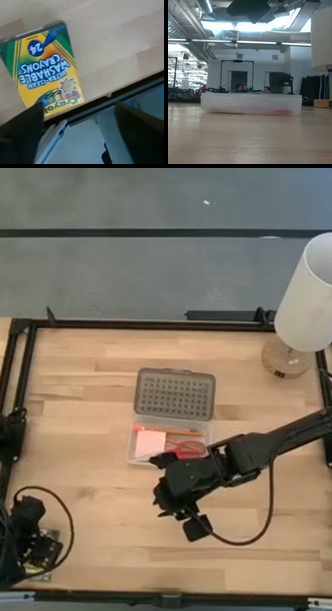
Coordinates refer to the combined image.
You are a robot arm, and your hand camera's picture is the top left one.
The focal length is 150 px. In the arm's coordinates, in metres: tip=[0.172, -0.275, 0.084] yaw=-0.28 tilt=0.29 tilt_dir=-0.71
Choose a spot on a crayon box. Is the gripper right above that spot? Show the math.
Crayon box: pixel (43, 68)
Where the gripper would land: (58, 74)
Error right in the image ≈ -0.016 m
Error up in the image ≈ 0.009 m
Image right, in the arm's axes = (cos(yaw), sin(yaw)) = (cos(-0.28), sin(-0.28)) = (0.961, -0.276)
Image up, in the arm's axes = (-sin(yaw), cos(yaw)) = (0.276, 0.961)
Move = error right · image right + error up · image up = -0.016 · (0.961, -0.276) + 0.009 · (0.276, 0.961) = (-0.013, 0.013) m
Target = tip + move = (0.172, -0.275) + (-0.013, 0.013) = (0.159, -0.262) m
Length of the move = √((-0.013)² + 0.013²) = 0.018 m
Lined up (within 0.02 m)? 0.018 < 0.02, so yes
